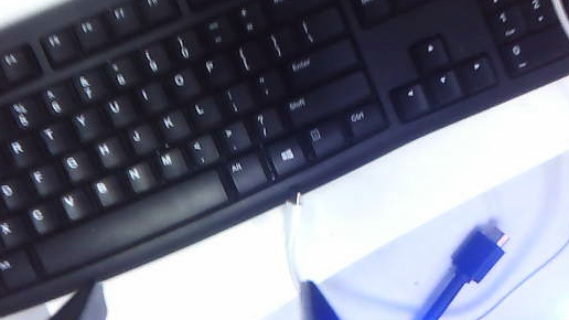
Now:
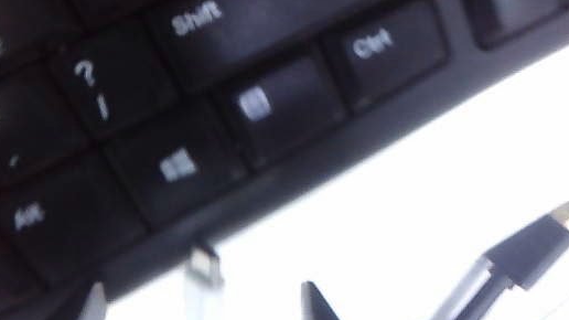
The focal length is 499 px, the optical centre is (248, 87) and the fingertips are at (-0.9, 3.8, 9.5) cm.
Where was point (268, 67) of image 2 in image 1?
[320, 122]
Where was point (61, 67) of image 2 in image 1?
[254, 118]
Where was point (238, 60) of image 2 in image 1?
[310, 118]
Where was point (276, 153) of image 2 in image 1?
[322, 155]
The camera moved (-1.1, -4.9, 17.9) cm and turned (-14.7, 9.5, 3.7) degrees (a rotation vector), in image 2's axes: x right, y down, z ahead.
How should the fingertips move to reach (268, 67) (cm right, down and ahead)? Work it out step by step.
In image 1: (320, 122)
Lens distortion: small
Without the rotation = (320, 122) rotated by (14.7, -9.5, -3.7) degrees = (235, -9)
Shift in y = -9 - 67 = -76 px
Pixels from centre = -9 - 87 = -96 px
Depth = (focal length * move down - pixels from centre * move ahead) / shift = (499 * (-4.9) - (-96) * 17.9) / (-76) = (-2445.1 - (-1718.4)) / (-76) = -726.7 / (-76) = 9.6 cm
Right of the camera = (x - centre x) * depth / focal length = (268 - 248) * 9.6 / 499 = 0.4 cm
Down from the camera = (y - centre y) * depth / focal length = (67 - 87) * 9.6 / 499 = -0.4 cm
Offset = (right, down, depth) - fingertips = (0.4, -0.4, 9.6) - (-0.9, 3.8, 9.5) = (1.3, -4.2, 0.1) cm
Would the fingertips close on that exact spot? no
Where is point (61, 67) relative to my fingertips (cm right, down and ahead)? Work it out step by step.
In image 1: (254, 118)
Lens distortion: small
Without the rotation = (254, 118) rotated by (14.7, -9.5, -3.7) degrees = (167, -10)
Shift in x = 167 - 61 = 106 px
Pixels from centre = 167 - 248 = -81 px
Depth = (focal length * move right - pixels from centre * move ahead) / shift = (499 * (-1.1) - (-81) * 17.9) / 106 = (-548.9 - (-1449.9)) / 106 = 901 / 106 = 8.5 cm
Right of the camera = (x - centre x) * depth / focal length = (61 - 248) * 8.5 / 499 = -3.2 cm
Down from the camera = (y - centre y) * depth / focal length = (67 - 87) * 8.5 / 499 = -0.3 cm
Offset = (right, down, depth) - fingertips = (-3.2, -0.3, 8.5) - (-0.9, 3.8, 9.5) = (-2.3, -4.1, -1.0) cm
Would the fingertips close on that exact spot? no
